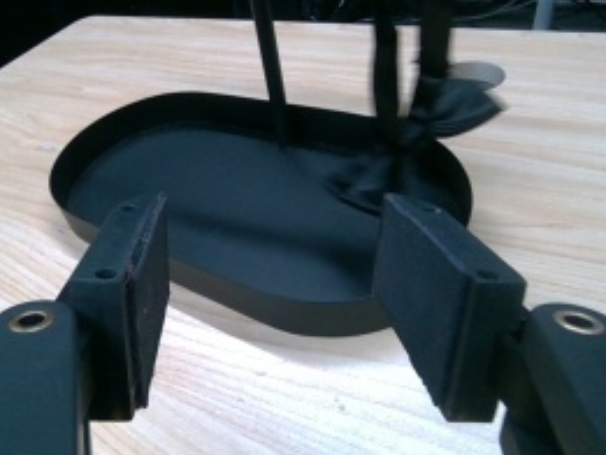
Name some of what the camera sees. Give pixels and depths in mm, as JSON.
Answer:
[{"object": "black oval metal tray", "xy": [205, 186], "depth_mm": 356}]

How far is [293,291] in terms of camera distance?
0.919 feet

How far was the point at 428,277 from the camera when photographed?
0.088 metres

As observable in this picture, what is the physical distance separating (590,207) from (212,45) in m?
0.395

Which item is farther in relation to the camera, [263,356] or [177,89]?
[177,89]

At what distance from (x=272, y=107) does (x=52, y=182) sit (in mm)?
167

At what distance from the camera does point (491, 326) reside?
79 millimetres

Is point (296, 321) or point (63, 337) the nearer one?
point (63, 337)

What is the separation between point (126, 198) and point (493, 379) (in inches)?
12.68

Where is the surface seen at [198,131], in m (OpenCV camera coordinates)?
(-0.087, -0.080, 0.409)

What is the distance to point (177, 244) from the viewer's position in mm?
317

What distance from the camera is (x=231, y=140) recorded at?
15.47 inches

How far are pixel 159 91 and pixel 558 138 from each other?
34.0 centimetres

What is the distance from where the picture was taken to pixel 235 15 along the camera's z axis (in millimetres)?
1620

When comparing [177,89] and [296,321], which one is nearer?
[296,321]

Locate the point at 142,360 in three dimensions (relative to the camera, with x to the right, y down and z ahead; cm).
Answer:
(-2.5, 2.1, 7.6)

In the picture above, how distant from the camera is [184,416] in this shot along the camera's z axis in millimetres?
235

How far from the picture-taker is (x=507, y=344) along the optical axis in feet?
0.253
